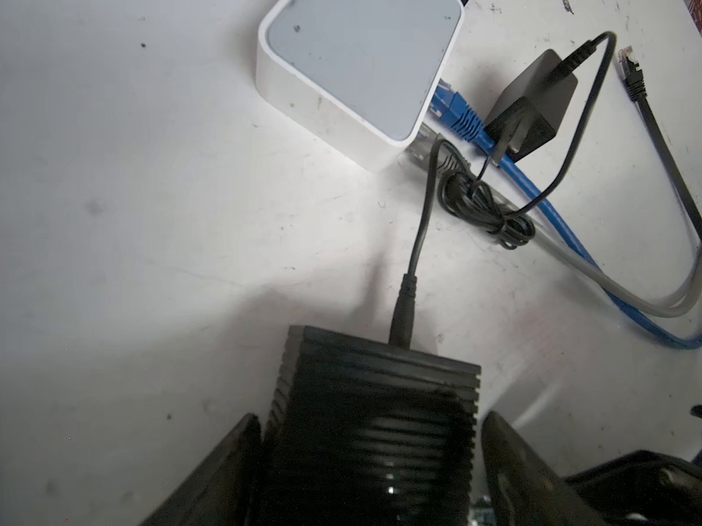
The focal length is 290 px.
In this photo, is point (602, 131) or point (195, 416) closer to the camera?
point (195, 416)

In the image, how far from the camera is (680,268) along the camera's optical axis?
0.215 m

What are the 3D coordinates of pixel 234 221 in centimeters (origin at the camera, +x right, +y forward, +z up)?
(-4.2, 11.0, 1.4)

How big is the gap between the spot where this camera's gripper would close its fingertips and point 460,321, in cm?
6.5

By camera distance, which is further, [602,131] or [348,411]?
[602,131]

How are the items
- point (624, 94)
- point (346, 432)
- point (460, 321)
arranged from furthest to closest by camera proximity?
1. point (624, 94)
2. point (460, 321)
3. point (346, 432)

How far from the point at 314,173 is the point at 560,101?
0.130 metres

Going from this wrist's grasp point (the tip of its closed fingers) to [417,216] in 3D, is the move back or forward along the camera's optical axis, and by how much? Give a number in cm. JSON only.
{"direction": "forward", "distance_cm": 4.3}

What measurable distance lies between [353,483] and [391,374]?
0.027 meters

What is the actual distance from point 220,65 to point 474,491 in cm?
19.3

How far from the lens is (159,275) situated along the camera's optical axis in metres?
0.100

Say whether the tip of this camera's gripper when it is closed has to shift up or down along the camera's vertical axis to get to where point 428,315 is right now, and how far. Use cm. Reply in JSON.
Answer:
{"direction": "up", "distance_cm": 2.7}

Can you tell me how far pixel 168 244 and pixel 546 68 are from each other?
18.9cm

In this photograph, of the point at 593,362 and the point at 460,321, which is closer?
the point at 460,321

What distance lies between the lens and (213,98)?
11.7cm

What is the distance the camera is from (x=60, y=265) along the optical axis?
0.093 meters

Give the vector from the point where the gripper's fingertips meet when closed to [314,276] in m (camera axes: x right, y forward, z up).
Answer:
(-0.019, 0.021, 0.044)

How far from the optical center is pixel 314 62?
4.34 inches

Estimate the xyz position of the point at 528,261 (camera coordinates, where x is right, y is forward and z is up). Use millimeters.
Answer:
(99, 159, 1)

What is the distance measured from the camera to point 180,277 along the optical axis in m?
0.102

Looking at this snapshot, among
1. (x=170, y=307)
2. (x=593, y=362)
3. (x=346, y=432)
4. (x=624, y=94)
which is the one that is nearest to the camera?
(x=346, y=432)

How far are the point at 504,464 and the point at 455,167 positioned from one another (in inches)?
3.86

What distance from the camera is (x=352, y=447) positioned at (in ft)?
0.259

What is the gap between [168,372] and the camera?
97mm

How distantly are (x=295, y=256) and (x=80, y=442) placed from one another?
7.7cm

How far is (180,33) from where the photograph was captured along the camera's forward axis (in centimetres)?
11.8

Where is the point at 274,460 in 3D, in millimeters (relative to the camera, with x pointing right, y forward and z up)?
(-18, 75, -45)
